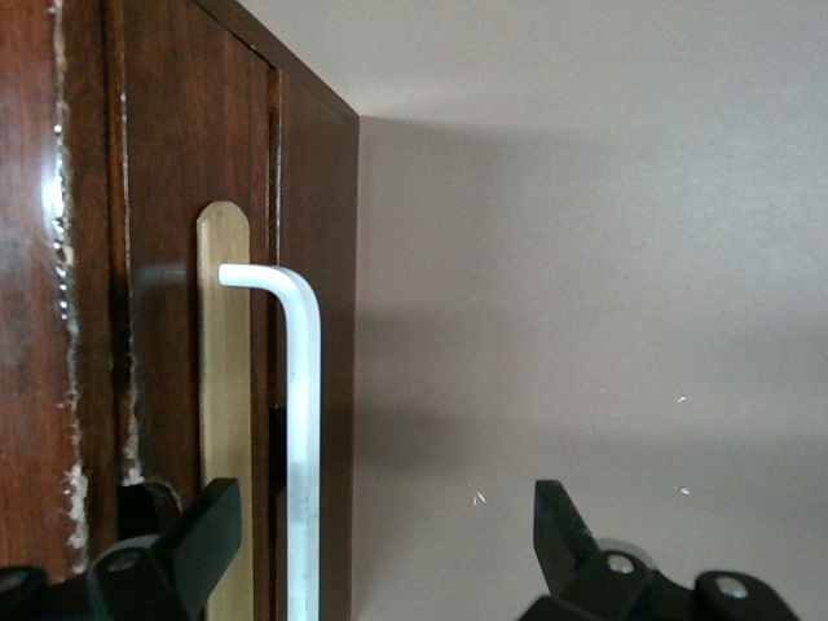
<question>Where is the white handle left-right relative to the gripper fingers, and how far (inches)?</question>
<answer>left: 1.4</answer>
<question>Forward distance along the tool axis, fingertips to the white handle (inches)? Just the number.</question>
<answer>0.2</answer>
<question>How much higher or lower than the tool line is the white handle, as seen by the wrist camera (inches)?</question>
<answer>up: 2.9</answer>
